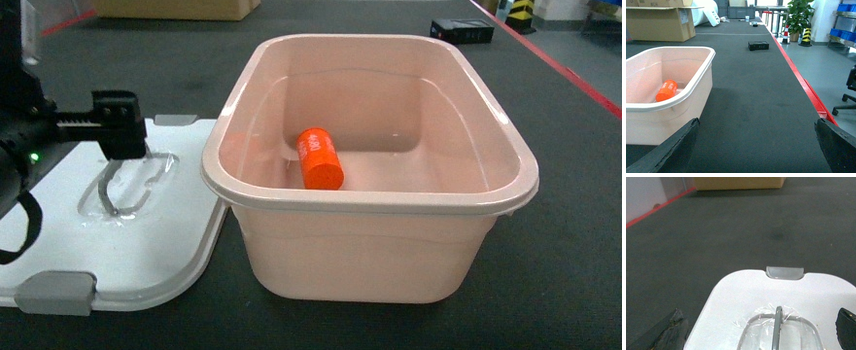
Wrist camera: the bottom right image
How much larger is the depth of the lid near column 728, row 293 than that of the upright grey handle near column 778, row 339? Roughly is fine.
0.08 m

does the point at column 836, row 195 sit closer to the lens than the point at column 817, row 266 does
Nope

I'm checking: the point at column 851, row 294 further than 0.4 m from the camera?
Nope

What's the depth to the point at column 697, row 347? Roughly is fine.
0.22 m

Determine whether the point at column 803, row 311 is positioned farther from the camera than the point at column 687, row 234.
Nope

Find the distance between the point at column 644, row 264 and the camera. Roughly is fine.
0.42 m

Could you tell me how far apart the lid near column 728, row 293 and the point at column 803, row 311 really are? Roughly is fine.
0.12 m

